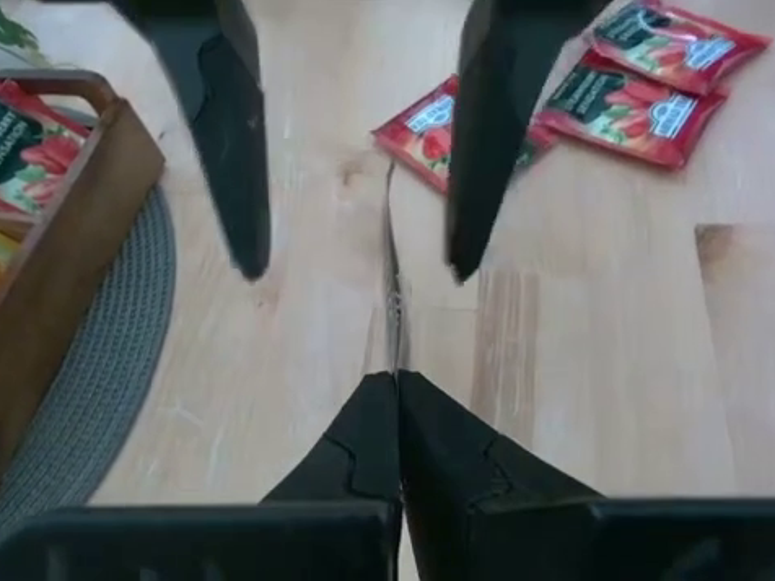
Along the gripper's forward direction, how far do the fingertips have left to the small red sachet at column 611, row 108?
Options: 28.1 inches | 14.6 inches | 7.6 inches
7.6 inches
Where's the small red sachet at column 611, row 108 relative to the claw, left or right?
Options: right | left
right
